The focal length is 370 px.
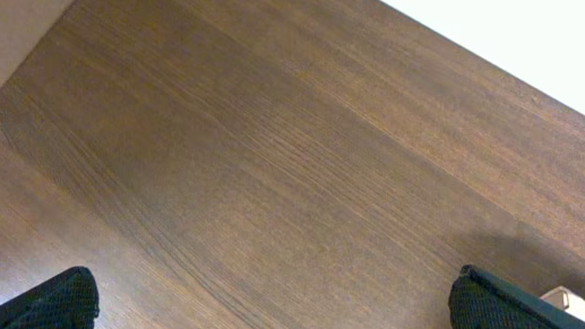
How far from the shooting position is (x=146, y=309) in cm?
41.5

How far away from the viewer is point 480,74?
0.452 metres

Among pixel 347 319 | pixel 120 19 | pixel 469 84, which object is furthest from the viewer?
pixel 120 19

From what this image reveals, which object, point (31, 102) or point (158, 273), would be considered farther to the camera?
point (31, 102)

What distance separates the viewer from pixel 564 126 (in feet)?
1.435

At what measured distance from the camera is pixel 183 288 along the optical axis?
418mm

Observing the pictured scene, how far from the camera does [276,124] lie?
44.9 cm

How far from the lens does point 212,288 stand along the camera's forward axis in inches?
16.41

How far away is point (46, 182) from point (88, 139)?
7.3 cm

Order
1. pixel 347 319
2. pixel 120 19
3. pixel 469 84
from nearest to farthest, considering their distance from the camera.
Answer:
1. pixel 347 319
2. pixel 469 84
3. pixel 120 19

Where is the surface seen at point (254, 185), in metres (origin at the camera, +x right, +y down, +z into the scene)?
(-0.046, 0.025, 0.436)

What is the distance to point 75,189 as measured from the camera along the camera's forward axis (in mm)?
442

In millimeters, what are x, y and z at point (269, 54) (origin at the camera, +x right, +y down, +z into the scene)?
(-29, -140, 465)

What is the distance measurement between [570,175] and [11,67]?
706mm

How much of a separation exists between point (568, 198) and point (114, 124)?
54.5 cm

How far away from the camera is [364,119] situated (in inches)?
17.58

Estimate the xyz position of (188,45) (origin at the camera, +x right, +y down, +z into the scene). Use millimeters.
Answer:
(-136, -155, 471)

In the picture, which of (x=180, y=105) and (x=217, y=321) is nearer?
(x=217, y=321)

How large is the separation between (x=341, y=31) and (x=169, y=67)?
22.6 cm

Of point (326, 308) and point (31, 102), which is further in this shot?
point (31, 102)

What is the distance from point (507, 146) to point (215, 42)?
38.0 cm

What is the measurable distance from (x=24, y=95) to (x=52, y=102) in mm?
42

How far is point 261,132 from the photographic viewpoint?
1.468ft
